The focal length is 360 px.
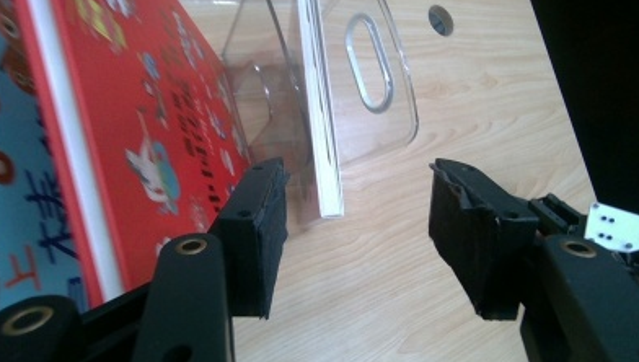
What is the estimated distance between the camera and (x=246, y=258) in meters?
0.077

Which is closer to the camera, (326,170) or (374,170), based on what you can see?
(326,170)

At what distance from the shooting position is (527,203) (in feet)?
1.531

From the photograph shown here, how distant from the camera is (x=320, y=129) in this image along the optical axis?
0.773ft

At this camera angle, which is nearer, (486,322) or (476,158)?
(486,322)

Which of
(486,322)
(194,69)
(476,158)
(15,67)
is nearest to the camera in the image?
(15,67)

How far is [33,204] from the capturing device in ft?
0.446

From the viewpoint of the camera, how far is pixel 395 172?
42.4 cm

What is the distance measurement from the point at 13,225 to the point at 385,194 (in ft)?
1.118

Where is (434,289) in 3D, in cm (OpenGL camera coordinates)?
(13.6, -12.8, -41.5)

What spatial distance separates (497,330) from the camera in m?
0.448

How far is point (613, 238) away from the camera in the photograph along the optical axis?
0.368 m

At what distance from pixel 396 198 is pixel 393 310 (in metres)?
0.126

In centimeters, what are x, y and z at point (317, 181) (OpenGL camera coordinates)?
(-0.2, -0.1, -23.0)

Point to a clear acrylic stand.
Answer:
(378, 66)

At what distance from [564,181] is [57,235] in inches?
26.39

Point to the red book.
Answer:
(142, 108)

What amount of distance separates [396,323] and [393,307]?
0.017 m

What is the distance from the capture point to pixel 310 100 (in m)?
0.237
